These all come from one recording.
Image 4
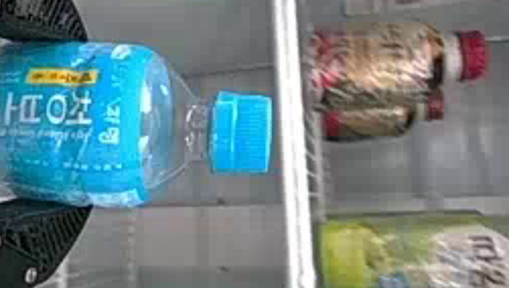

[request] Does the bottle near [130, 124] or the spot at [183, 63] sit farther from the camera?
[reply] spot at [183, 63]
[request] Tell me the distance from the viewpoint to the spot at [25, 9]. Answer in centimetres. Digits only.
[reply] 14.3
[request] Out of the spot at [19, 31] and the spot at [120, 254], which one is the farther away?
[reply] spot at [120, 254]
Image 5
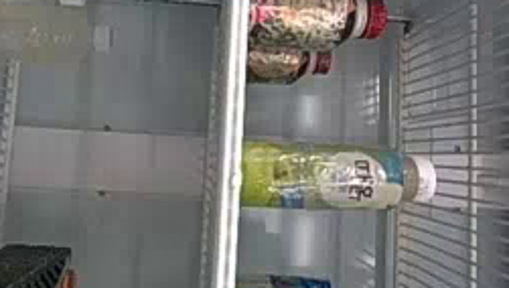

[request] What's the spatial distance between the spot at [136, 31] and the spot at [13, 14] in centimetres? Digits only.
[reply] 28.0
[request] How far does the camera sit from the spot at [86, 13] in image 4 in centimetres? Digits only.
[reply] 42.5
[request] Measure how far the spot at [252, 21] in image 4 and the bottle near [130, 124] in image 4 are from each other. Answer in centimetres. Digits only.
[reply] 33.8
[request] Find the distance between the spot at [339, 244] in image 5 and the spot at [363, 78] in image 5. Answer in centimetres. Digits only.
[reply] 25.4
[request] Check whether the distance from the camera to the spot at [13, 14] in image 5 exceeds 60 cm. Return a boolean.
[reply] False
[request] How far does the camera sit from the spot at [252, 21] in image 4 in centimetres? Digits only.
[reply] 46.4
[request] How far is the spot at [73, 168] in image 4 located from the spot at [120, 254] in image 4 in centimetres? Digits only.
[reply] 51.6
